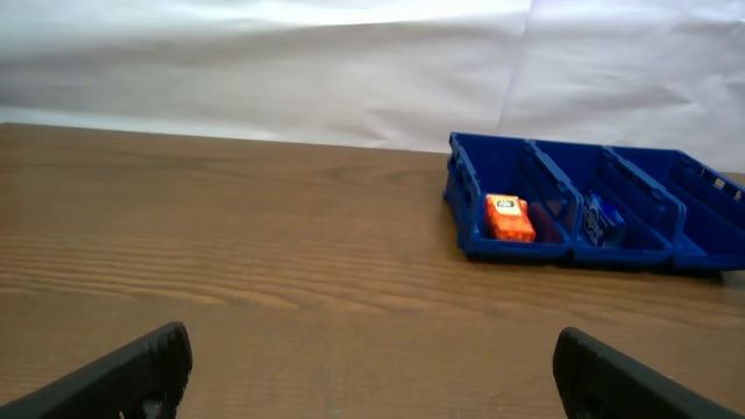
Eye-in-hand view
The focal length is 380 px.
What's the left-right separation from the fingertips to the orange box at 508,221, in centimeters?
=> Right 13 centimeters.
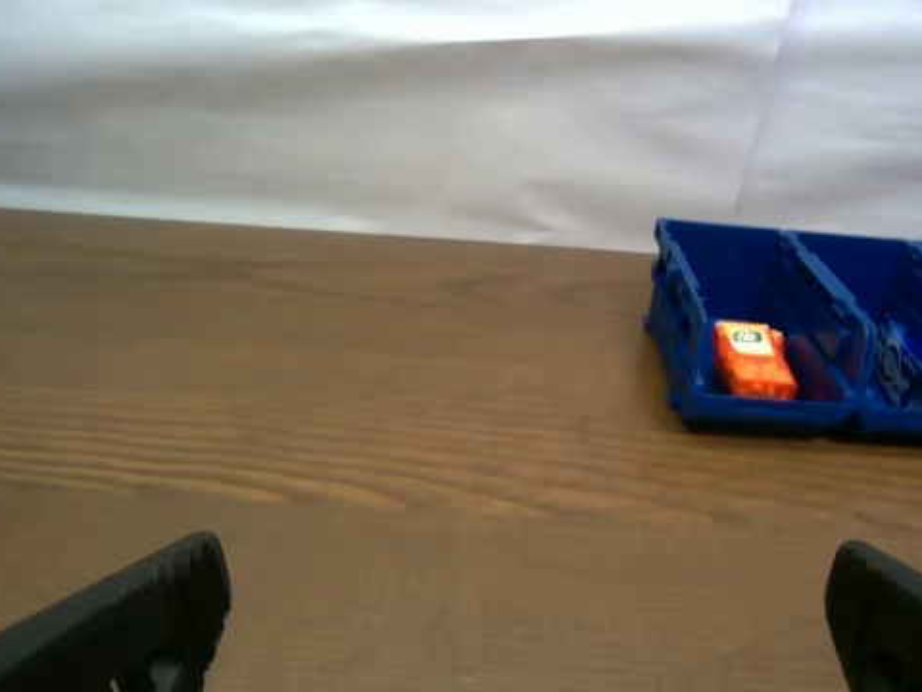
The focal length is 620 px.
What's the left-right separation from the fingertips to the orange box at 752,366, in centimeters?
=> Right 13 centimeters.
